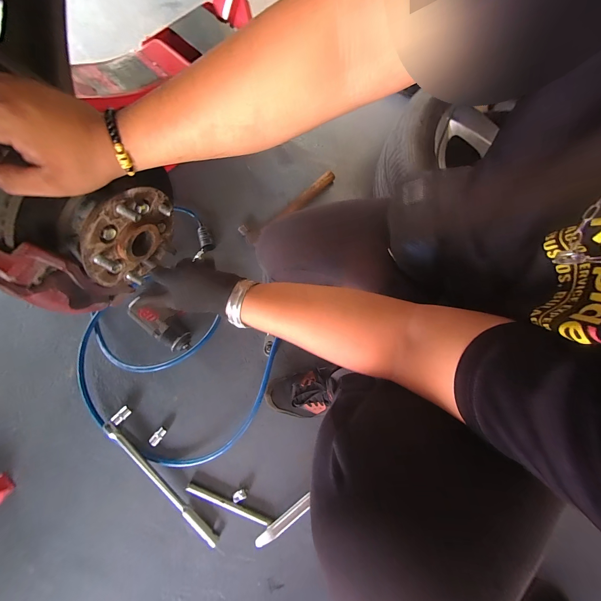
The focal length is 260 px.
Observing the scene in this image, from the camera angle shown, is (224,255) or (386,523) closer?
(386,523)

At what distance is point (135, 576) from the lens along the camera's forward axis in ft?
1.77

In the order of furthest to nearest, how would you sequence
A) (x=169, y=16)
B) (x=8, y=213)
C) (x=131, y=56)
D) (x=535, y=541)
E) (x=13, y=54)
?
(x=169, y=16), (x=131, y=56), (x=13, y=54), (x=8, y=213), (x=535, y=541)

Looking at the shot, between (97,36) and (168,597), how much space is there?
159.7 cm

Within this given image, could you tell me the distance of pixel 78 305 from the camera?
0.34 meters

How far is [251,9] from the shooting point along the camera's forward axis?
2.449 feet

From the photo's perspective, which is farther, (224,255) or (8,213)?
(224,255)

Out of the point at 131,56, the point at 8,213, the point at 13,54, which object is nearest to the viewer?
the point at 8,213

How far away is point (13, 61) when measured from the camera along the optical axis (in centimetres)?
47.3

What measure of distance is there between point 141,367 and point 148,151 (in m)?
0.48

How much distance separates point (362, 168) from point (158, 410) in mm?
854

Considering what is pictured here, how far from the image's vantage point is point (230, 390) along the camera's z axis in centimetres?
64.5

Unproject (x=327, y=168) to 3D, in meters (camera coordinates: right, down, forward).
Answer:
(0.080, -0.395, 0.783)

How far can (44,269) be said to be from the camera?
0.942 feet

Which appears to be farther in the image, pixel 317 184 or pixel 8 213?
pixel 317 184

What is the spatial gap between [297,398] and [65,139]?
54.5cm

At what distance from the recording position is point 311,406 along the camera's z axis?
1.914 ft

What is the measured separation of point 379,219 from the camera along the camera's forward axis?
44.1cm

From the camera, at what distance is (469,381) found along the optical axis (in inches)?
7.92

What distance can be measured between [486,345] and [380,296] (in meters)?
0.14

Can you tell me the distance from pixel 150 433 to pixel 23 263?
19.46 inches

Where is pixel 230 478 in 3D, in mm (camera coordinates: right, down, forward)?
(-161, 411, 606)

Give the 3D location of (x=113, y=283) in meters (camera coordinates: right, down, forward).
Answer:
(-0.259, -0.024, 0.363)
